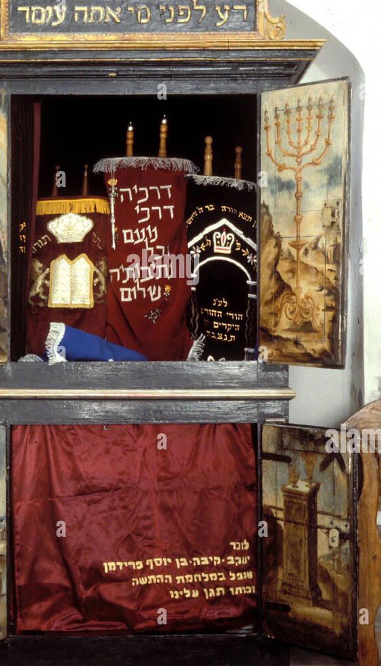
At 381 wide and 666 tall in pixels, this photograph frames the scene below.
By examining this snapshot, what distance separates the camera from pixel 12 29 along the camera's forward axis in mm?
3213

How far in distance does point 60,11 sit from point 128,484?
1.96 metres

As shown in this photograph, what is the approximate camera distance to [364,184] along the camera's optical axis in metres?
3.79

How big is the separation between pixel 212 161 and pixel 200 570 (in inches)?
77.8

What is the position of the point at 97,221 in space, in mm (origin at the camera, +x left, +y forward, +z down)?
(429, 3731, -516)

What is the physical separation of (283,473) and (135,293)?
1064mm

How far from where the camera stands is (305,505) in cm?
322

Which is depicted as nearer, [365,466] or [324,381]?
[365,466]

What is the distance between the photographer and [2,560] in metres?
3.29

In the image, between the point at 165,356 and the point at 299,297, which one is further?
the point at 165,356

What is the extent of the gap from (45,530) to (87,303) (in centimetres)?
102

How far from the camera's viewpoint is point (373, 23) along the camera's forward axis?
3.74 meters

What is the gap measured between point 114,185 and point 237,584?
1.83 metres

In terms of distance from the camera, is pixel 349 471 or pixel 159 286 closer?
pixel 349 471

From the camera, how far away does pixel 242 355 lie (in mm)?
3772

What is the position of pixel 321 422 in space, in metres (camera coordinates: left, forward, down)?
(-0.62, 3.90, 0.43)

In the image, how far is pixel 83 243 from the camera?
3729mm

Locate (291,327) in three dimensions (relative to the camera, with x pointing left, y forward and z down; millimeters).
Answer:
(-404, 3256, -24)

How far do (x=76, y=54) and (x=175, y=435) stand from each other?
1.60m

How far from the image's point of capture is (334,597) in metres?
3.14

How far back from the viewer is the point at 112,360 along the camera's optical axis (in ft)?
11.0
